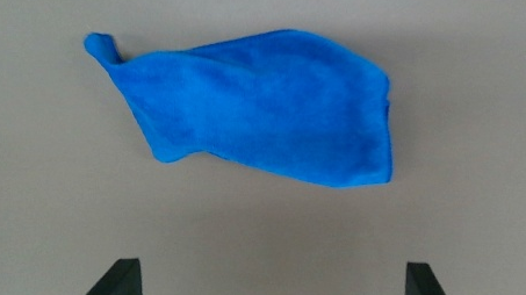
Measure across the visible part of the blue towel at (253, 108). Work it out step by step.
Physical size ≈ 23.2 cm
Endpoints: (130, 108), (387, 108)
Size in pixels = 387 - 130 = 257 px
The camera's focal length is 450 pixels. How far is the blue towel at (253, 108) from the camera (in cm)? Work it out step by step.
Depth = focal length * physical size / size in pixels = 450 * 23.2 / 257 = 40.6 cm
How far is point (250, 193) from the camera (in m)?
0.46
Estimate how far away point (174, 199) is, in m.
0.46
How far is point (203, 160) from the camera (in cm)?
45.1
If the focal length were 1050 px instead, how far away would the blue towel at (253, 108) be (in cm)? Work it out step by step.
Depth = focal length * physical size / size in pixels = 1050 * 23.2 / 257 = 94.8 cm
